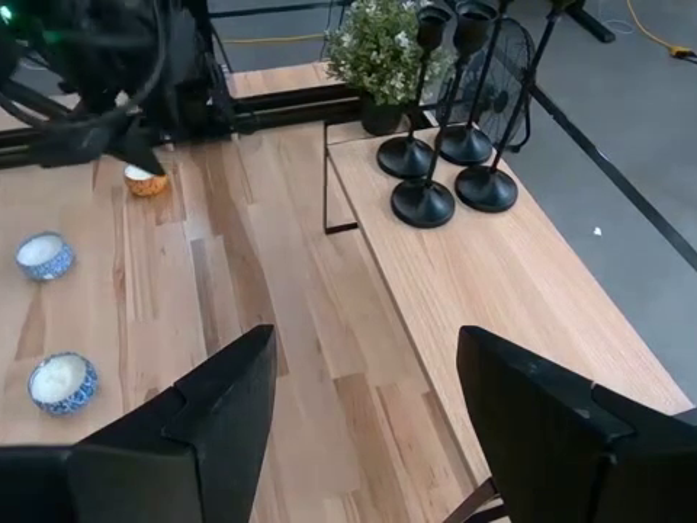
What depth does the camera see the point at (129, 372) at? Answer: 52.3 cm
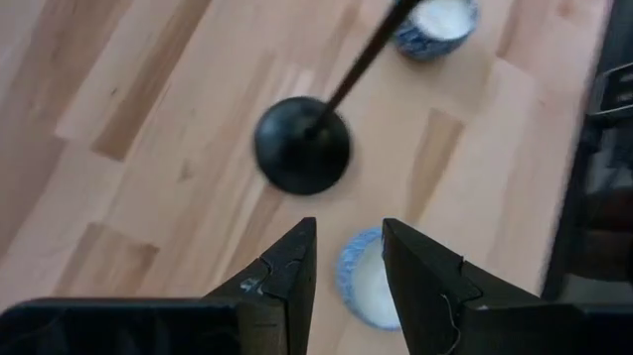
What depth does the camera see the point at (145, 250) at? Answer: 20.7 cm
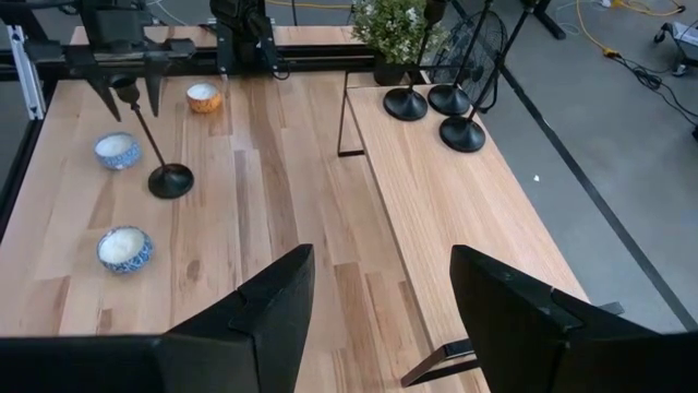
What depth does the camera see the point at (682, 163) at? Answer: 215.9 cm
